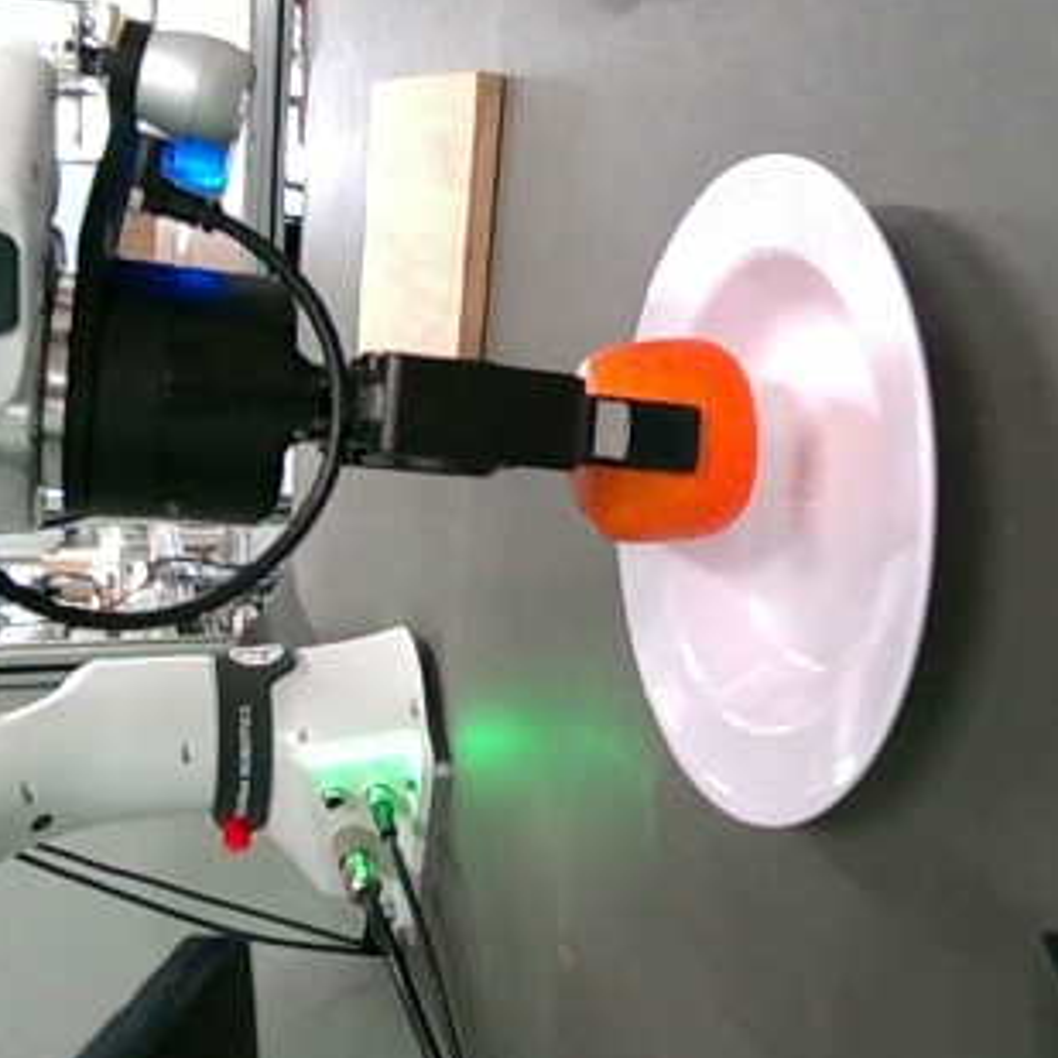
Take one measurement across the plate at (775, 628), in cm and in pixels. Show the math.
Physical size ≈ 20.9 cm
Edge pixels: (756, 822), (807, 163)
Size in the image = √((807 − 756)² + (822 − 163)²) = 661 px
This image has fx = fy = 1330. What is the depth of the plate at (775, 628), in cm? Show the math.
Distance from the camera = focal length × physical size / size in the image = 1330 × 20.9 / 661 = 42.1 cm
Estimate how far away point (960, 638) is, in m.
0.387
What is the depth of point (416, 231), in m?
0.936
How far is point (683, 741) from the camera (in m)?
0.482
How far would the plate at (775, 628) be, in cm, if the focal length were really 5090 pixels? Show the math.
Distance from the camera = focal length × physical size / size in the image = 5090 × 20.9 / 661 = 160.9 cm
